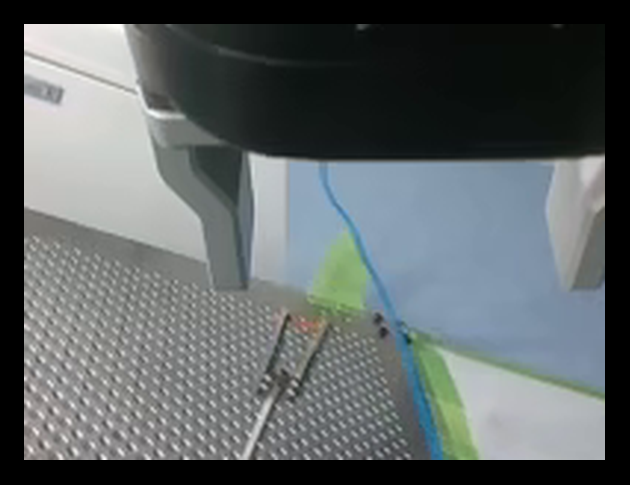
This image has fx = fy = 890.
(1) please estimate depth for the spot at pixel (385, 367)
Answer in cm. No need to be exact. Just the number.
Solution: 93
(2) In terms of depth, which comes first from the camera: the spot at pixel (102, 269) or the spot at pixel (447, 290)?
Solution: spot at pixel (102, 269)
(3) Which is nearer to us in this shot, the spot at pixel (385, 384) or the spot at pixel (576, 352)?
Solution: spot at pixel (385, 384)
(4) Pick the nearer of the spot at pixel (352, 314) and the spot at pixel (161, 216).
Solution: spot at pixel (352, 314)
